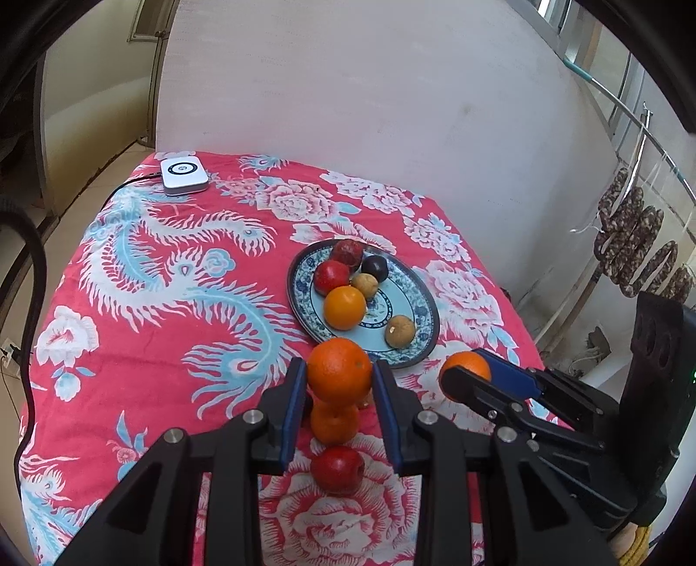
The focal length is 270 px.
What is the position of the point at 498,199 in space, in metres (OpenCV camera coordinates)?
(0.410, -0.248, 0.547)

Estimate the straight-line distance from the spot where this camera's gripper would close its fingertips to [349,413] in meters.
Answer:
0.034

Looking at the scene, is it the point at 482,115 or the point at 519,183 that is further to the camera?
the point at 519,183

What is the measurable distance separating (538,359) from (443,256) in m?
0.210

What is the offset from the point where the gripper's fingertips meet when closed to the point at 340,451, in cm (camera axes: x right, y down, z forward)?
(0.3, 5.1, 0.1)

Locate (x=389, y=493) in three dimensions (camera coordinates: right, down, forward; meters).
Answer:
(0.036, 0.129, 0.139)

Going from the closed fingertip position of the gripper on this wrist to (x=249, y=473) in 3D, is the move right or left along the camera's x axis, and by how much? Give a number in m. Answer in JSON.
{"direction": "left", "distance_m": 0.022}

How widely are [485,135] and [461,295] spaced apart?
37.5 centimetres

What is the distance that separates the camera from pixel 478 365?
140 mm

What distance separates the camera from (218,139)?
13.45 inches

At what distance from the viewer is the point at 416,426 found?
74 millimetres

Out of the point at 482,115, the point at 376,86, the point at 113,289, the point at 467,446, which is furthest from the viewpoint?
the point at 482,115

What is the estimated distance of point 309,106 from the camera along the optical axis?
1.104ft

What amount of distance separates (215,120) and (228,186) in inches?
5.38

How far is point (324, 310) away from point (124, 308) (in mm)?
162

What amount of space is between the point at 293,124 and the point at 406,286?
0.311 meters

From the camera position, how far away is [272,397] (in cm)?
9.0

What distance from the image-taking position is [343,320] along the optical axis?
20.1 cm

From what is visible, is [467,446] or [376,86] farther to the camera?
[376,86]

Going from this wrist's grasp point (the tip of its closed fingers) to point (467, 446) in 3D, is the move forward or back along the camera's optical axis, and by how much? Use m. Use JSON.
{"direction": "back", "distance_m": 0.064}

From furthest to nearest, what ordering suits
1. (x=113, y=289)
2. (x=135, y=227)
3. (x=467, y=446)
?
(x=135, y=227)
(x=113, y=289)
(x=467, y=446)

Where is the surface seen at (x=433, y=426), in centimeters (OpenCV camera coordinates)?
(3.0, 4.0, 7.2)

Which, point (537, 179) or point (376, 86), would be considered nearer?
point (376, 86)

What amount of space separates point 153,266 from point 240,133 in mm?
279

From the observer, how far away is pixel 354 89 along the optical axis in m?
0.324

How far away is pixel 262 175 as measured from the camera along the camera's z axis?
0.351 meters

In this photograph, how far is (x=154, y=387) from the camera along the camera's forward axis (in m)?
0.136
